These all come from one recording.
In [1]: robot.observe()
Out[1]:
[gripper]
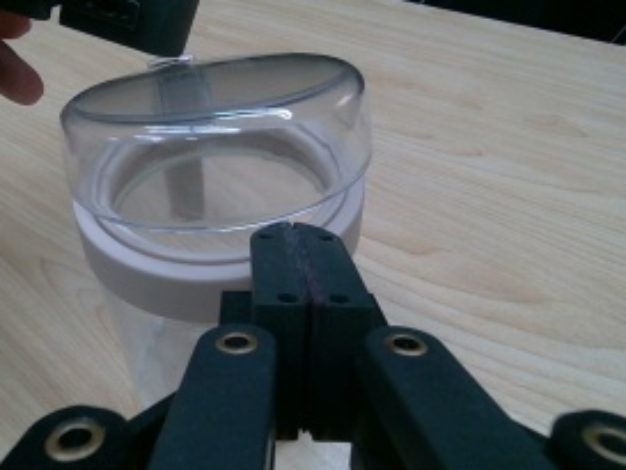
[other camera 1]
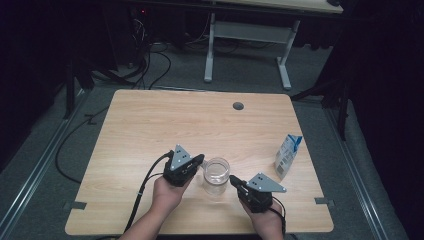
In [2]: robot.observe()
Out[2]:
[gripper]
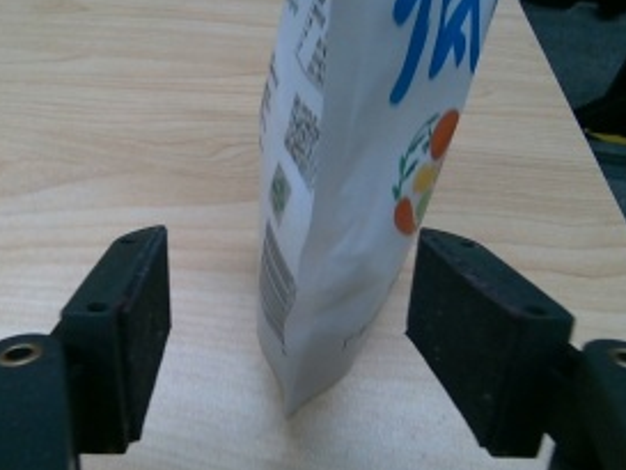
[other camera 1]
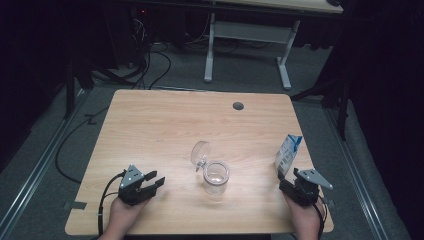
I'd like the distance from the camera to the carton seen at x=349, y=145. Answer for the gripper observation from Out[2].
~8.3 centimeters
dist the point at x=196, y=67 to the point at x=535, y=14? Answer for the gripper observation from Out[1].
~156.3 centimeters
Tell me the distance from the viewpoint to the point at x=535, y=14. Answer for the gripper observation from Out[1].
~147.2 centimeters
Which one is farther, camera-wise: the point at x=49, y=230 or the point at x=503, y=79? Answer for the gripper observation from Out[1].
the point at x=503, y=79
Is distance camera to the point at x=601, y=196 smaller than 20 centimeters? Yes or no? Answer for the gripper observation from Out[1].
no
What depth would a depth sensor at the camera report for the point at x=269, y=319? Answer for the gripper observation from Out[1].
~7.9 centimeters
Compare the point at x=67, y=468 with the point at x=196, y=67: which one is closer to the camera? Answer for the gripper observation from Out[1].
the point at x=67, y=468
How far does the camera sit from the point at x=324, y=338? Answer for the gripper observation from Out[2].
~12.5 centimeters
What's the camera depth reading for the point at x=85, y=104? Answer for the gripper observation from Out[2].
~25.0 centimeters
